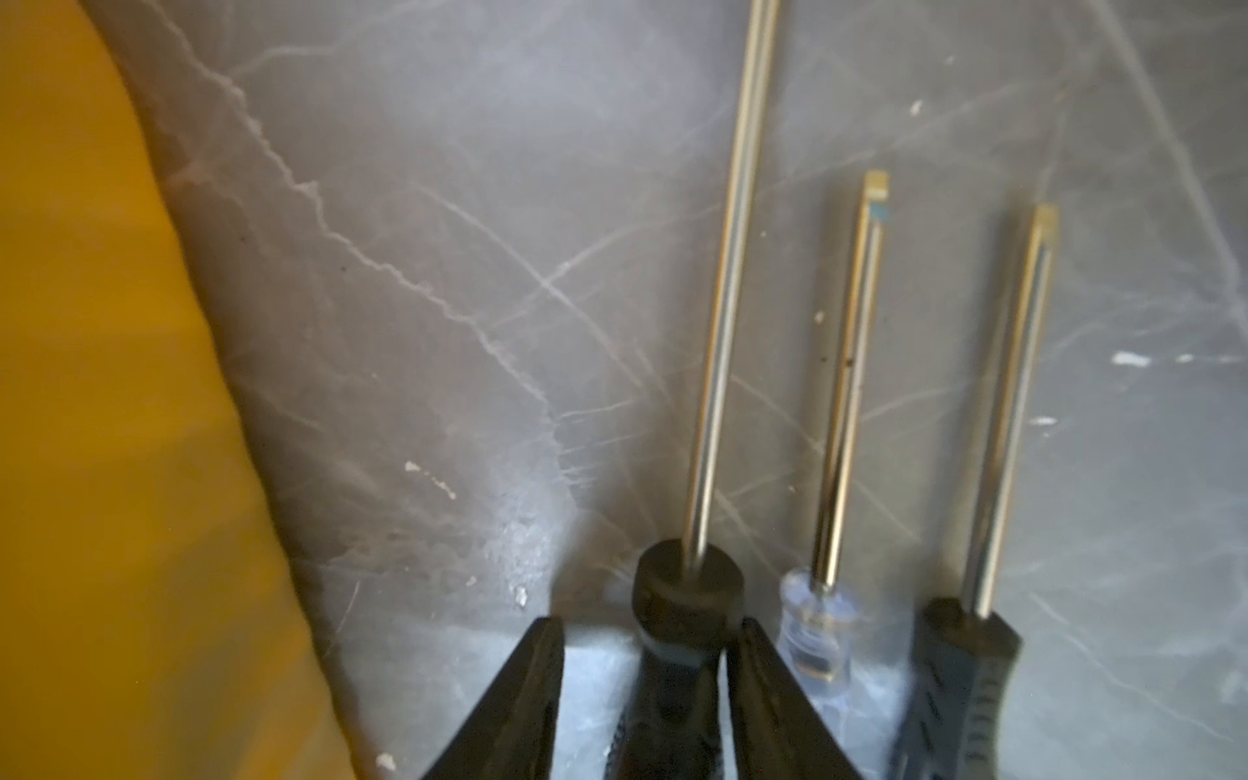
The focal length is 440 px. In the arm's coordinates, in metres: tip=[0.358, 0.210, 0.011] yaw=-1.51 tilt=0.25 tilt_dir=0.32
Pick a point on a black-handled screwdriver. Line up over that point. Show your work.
Black-handled screwdriver: pixel (968, 645)
Where the gripper would land: (633, 631)
Gap right in the image ~ 0.063 m
Gap up in the image ~ 0.010 m (measured in the arm's xy plane; from this camera angle, the point appears below the landing spot)
Image right, in the arm's axes = (cos(yaw), sin(yaw)) = (cos(-1.51), sin(-1.51)) = (0.061, -0.998)
Image up, in the arm's axes = (-sin(yaw), cos(yaw)) = (0.998, 0.061)
Move = gap right * image right + gap up * image up = 0.063 * (0.061, -0.998) + 0.010 * (0.998, 0.061) = (0.014, -0.062) m
New position = tip + move = (0.358, 0.210) + (0.014, -0.062) = (0.372, 0.148) m
Distance to move = sqrt(0.014**2 + (-0.062)**2) = 0.064 m
Lined up before moving (within 0.02 m)? 0.064 >= 0.02, so no
